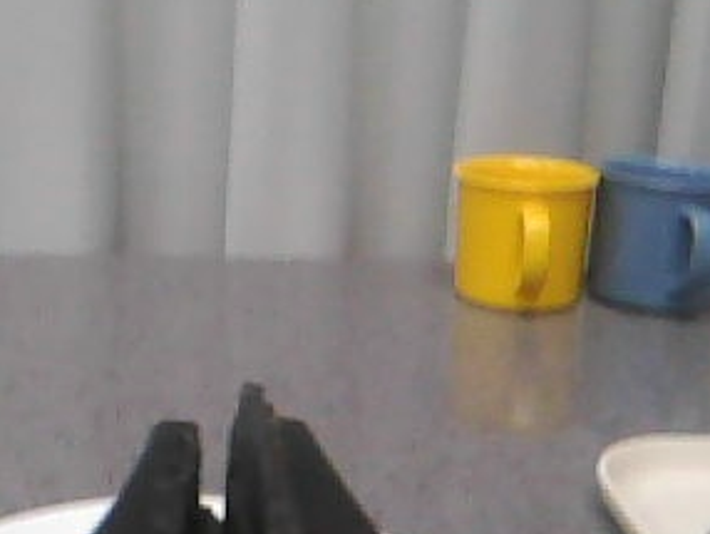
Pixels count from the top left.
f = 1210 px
Could you tell me how far apart the spot at pixel 199,127 and the spot at pixel 281,363 really are?
A) 13 in B) 19 in C) 9 in
Answer: C
Would you say the spot at pixel 438,100 sits under 64 in away from the camera?
A) No B) Yes
Answer: B
Can you estimate how far the spot at pixel 135,110 is from the spot at pixel 626,309?
A) 6 in B) 23 in C) 12 in
Answer: C
